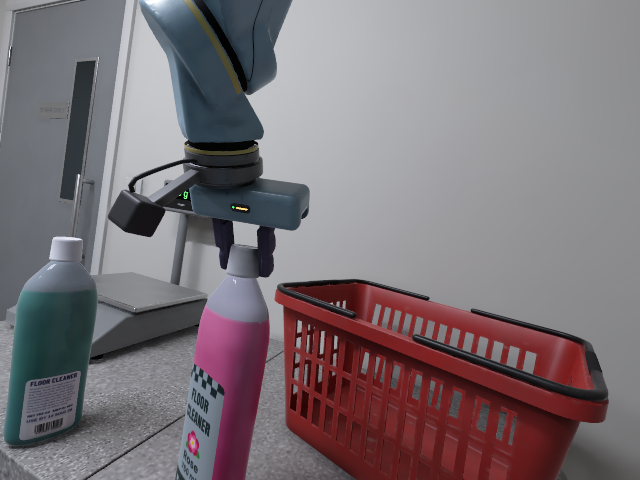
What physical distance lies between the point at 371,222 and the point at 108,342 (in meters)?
0.656

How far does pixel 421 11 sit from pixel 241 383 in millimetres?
922

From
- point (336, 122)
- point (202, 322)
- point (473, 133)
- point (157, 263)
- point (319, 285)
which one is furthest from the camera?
point (157, 263)

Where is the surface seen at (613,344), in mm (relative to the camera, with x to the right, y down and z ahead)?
(592, 211, 625)

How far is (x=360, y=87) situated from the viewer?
0.833 m

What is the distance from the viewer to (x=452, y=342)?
735 millimetres

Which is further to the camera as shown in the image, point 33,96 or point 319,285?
point 33,96

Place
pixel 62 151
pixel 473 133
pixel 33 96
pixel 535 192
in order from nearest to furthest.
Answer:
pixel 535 192
pixel 473 133
pixel 62 151
pixel 33 96

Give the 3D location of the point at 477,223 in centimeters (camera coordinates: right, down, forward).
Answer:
(36.7, -3.8, 72.1)

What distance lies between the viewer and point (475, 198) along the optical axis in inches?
28.49

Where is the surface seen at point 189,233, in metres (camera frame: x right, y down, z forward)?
(-0.440, -0.022, 1.043)

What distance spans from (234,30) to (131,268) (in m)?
1.164

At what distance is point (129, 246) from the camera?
1148 millimetres

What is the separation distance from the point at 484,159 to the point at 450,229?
0.177m

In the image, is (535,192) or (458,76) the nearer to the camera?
(535,192)

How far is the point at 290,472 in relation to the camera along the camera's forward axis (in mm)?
432

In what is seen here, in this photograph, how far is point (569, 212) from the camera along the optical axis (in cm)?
65.6

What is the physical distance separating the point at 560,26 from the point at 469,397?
80.1 centimetres

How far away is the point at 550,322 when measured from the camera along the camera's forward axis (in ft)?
2.180

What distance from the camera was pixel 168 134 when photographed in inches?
42.86

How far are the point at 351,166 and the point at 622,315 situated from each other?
2.179 ft

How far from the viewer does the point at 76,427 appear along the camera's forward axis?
452mm

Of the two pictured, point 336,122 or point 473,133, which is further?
point 336,122
